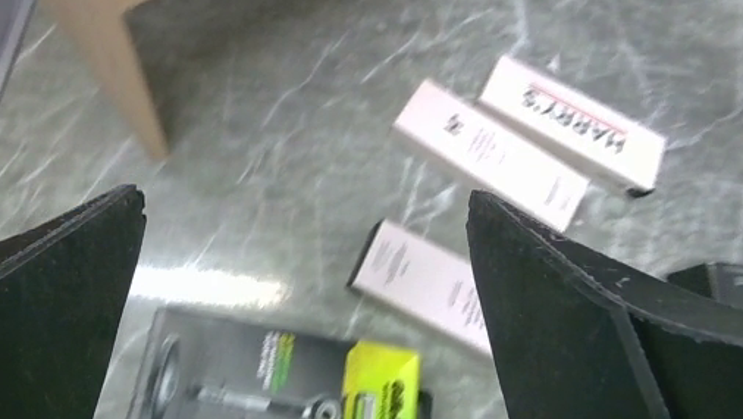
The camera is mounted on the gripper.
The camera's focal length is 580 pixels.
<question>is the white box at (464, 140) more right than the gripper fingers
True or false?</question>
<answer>true</answer>
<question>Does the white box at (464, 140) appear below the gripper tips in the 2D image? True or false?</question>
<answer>False.</answer>
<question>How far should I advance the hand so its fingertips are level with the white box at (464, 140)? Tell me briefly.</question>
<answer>The white box at (464, 140): 22.6 cm.</answer>
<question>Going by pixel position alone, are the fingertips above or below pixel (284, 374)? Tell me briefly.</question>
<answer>In the photo, the fingertips are above pixel (284, 374).</answer>
